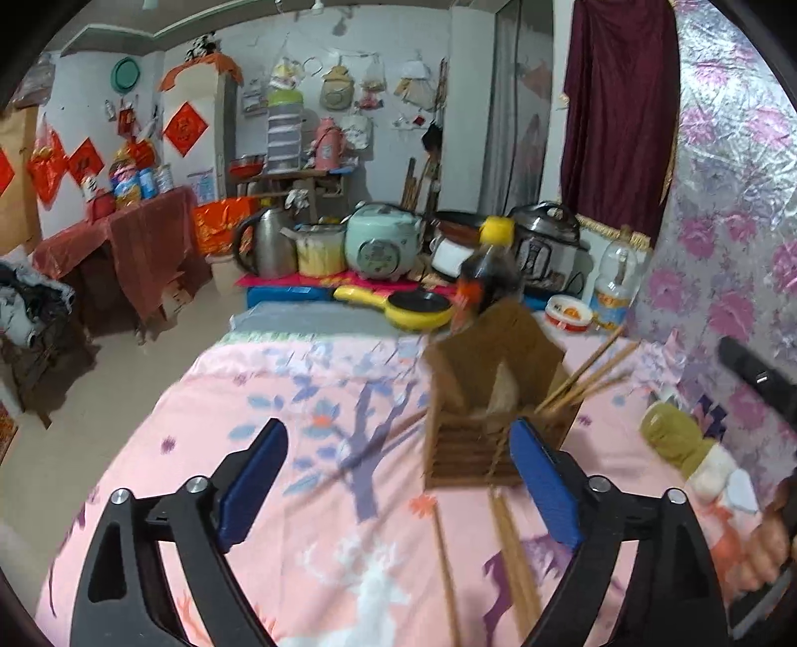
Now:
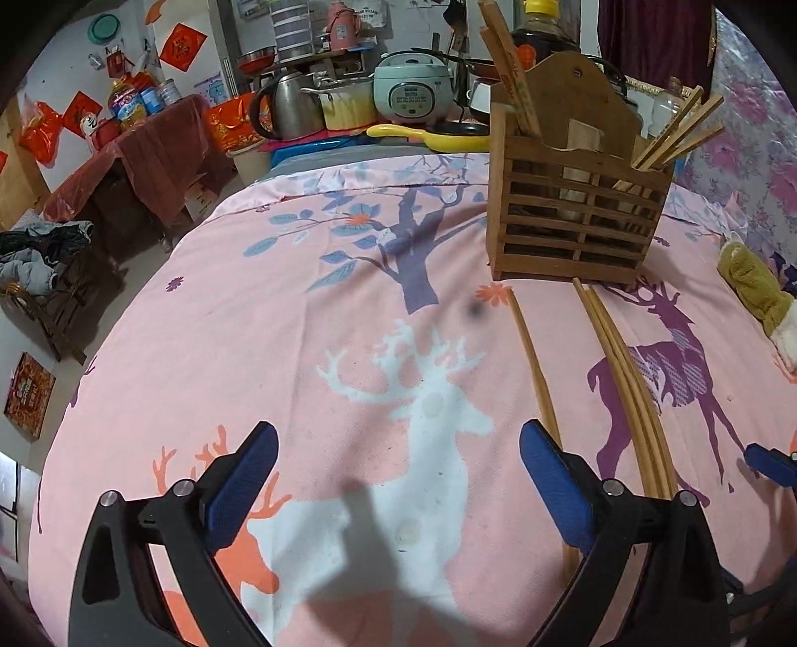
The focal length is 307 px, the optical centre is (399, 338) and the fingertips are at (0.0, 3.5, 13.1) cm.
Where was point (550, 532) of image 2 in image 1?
out of view
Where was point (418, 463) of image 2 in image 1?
[363, 620]
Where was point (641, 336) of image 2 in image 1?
[536, 528]
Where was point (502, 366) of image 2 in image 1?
[421, 561]
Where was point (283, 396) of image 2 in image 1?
[274, 572]
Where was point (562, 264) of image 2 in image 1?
[479, 478]
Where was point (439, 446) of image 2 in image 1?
[377, 611]
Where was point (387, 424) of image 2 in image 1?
[344, 596]
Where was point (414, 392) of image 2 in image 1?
[362, 578]
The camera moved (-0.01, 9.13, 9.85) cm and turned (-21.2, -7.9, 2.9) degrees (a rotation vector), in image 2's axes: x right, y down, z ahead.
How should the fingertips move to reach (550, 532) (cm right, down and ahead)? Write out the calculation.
Match in image 1: out of view, so can't triangulate
Depth ~ 11.5 cm
Right of the camera ~ 7.4 cm
Down from the camera ~ 9.5 cm
Offset = (right, down, depth) - fingertips = (7.4, 9.5, 11.5) - (0.0, 3.5, 13.1) = (7.4, 6.0, -1.6) cm
Between the fingers? no
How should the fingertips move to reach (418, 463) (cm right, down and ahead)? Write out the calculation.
Match in image 1: (363, 620)
Lens distortion: too large to triangulate
Depth ~ 14.6 cm
Right of the camera ~ 0.9 cm
Down from the camera ~ 6.3 cm
Offset = (right, down, depth) - fingertips = (0.9, 6.3, 14.6) - (0.0, 3.5, 13.1) = (0.9, 2.8, 1.5) cm
Between the fingers? no
